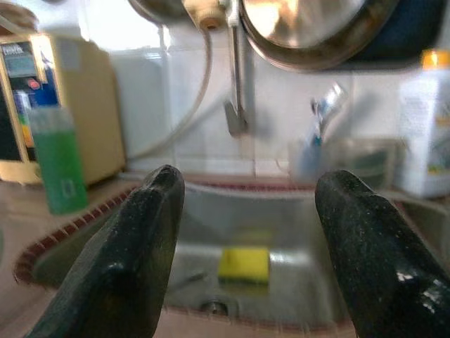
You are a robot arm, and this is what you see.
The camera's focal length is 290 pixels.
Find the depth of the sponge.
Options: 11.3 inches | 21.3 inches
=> 21.3 inches
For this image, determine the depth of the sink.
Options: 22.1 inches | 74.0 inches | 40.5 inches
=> 22.1 inches
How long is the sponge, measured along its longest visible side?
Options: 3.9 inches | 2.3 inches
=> 3.9 inches
